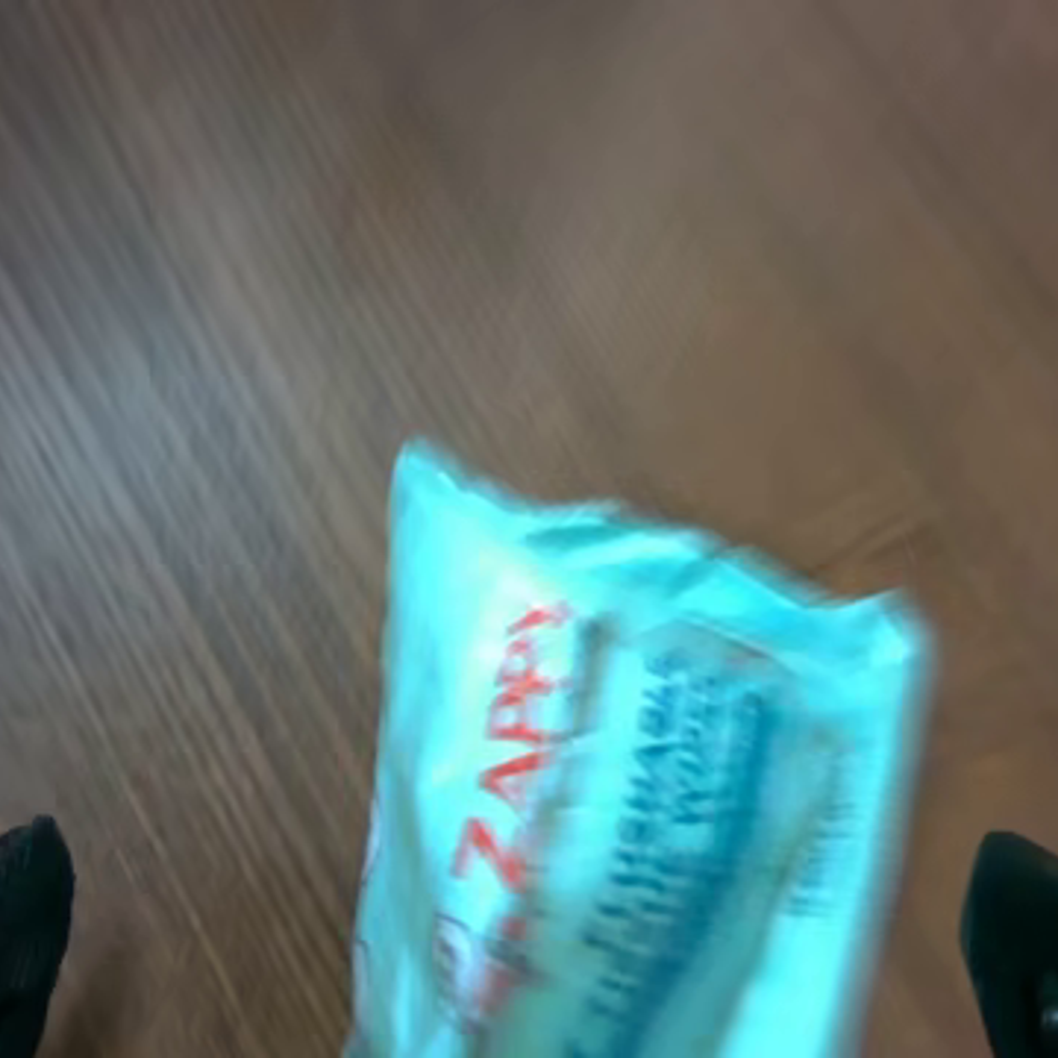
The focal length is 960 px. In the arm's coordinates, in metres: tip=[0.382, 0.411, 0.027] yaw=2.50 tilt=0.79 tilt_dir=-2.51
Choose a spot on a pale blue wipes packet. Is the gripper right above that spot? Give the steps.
Pale blue wipes packet: pixel (653, 709)
Going straight down, the gripper lands at: (515, 875)
Offset right in the picture ≈ 0.015 m
Offset up in the picture ≈ 0.017 m
Picture right, in the arm's axes = (cos(yaw), sin(yaw)) = (cos(2.50), sin(2.50)) = (-0.801, 0.598)
Picture up, in the arm's axes = (-sin(yaw), cos(yaw)) = (-0.598, -0.801)
Move = offset right * picture right + offset up * picture up = 0.015 * (-0.801, 0.598) + 0.017 * (-0.598, -0.801) = (-0.022, -0.005) m
Goal = tip + move = (0.382, 0.411) + (-0.022, -0.005) = (0.360, 0.406) m
Distance to move = sqrt((-0.022)^2 + (-0.005)^2) = 0.023 m
Lined up (within 0.02 m)? 0.023 >= 0.02, so no
